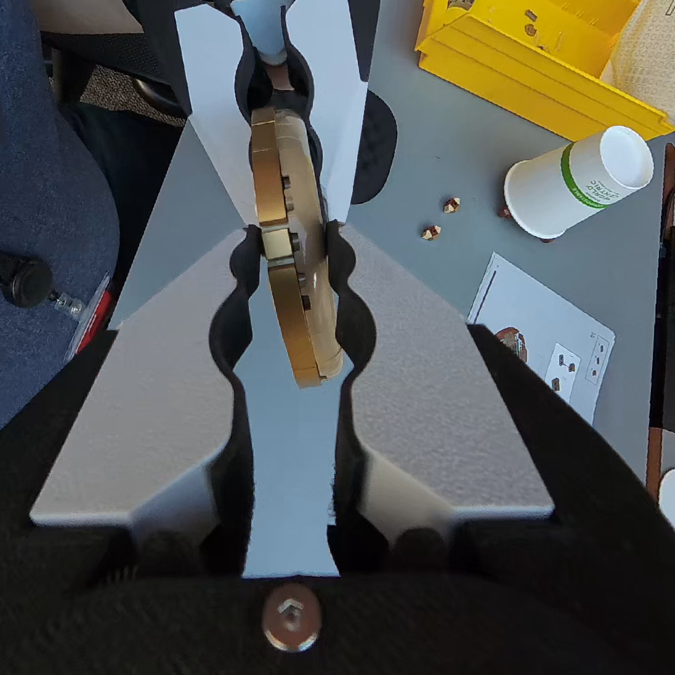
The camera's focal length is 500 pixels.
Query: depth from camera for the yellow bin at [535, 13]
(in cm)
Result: 60
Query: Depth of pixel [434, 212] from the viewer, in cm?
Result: 52
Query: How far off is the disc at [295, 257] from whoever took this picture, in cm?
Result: 14
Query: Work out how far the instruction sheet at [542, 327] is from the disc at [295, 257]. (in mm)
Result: 478
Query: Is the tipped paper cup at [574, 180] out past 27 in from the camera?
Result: no
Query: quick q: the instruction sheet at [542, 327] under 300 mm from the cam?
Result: no
